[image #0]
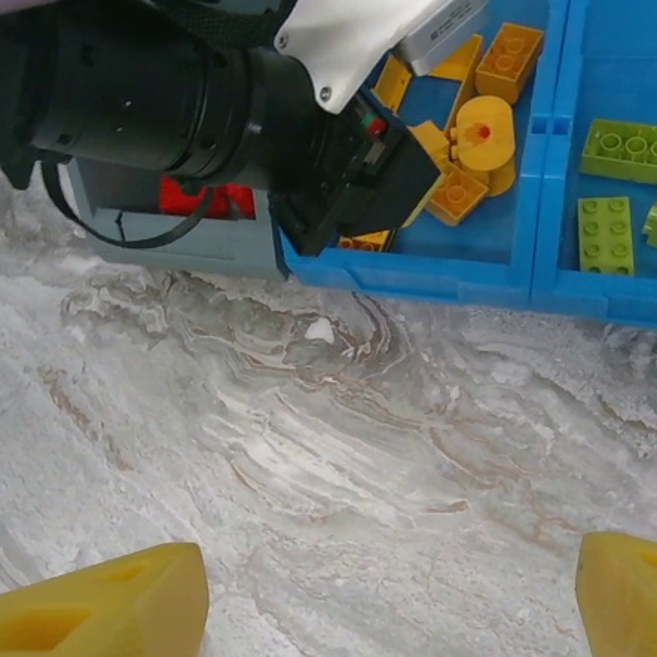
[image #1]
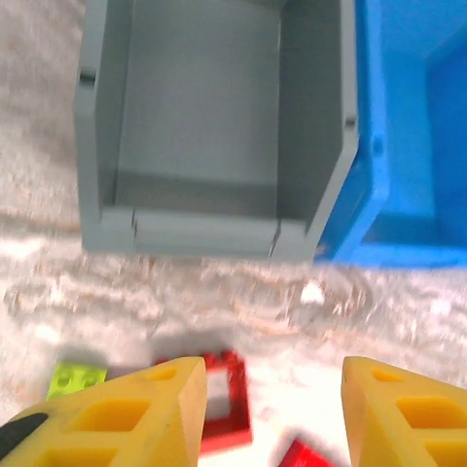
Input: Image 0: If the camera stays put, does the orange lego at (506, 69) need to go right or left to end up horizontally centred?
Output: Left
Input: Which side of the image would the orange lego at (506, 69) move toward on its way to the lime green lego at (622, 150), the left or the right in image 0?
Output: Right
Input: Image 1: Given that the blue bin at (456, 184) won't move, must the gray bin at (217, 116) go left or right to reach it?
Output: Right
